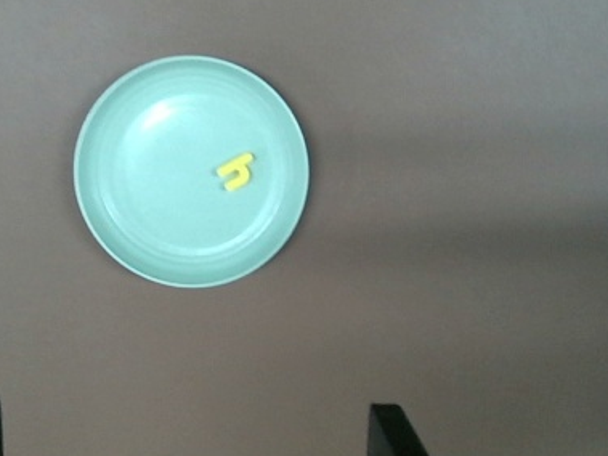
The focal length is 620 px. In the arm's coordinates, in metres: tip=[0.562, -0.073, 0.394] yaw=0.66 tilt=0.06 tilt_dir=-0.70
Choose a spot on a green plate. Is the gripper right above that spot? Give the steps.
Green plate: pixel (158, 207)
Going straight down, the gripper lands at: (209, 202)
Gap right in the image ≈ -0.046 m
Gap up in the image ≈ -0.004 m
Image right, in the arm's axes = (cos(yaw), sin(yaw)) = (cos(0.66), sin(0.66)) = (0.790, 0.613)
Image up, in the arm's axes = (-sin(yaw), cos(yaw)) = (-0.613, 0.790)
Move = gap right * image right + gap up * image up = -0.046 * (0.790, 0.613) + (-0.004) * (-0.613, 0.790) = (-0.034, -0.031) m
New position = tip + move = (0.562, -0.073) + (-0.034, -0.031) = (0.528, -0.104) m
Length of the move = sqrt((-0.034)^2 + (-0.031)^2) = 0.046 m
Lined up (within 0.02 m)? 0.046 >= 0.02, so no
